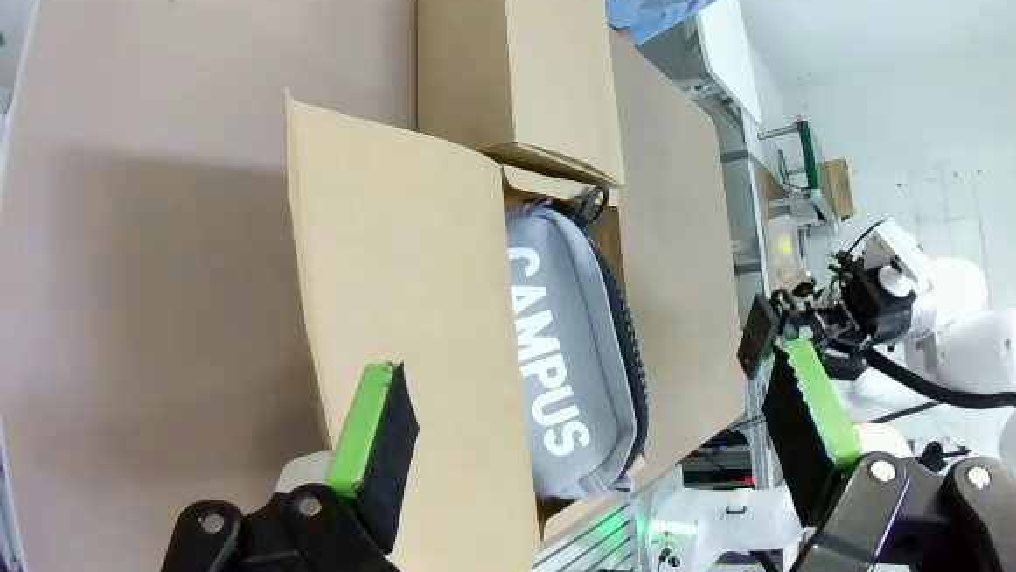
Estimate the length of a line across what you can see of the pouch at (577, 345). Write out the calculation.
Real size ≈ 19.0 cm
Endpoints: (560, 212), (597, 494)
Apparent size = sqrt((597 - 560)^2 + (494 - 212)^2) = 284 px
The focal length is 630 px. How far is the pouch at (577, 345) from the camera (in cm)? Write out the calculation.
Distance from the camera = focal length * real size / apparent size = 630 * 19.0 / 284 = 42.1 cm
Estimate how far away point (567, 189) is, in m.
0.46
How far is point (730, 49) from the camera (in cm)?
168.9
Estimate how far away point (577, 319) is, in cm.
41.2
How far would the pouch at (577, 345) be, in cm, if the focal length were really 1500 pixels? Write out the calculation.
Distance from the camera = focal length * real size / apparent size = 1500 * 19.0 / 284 = 100.4 cm
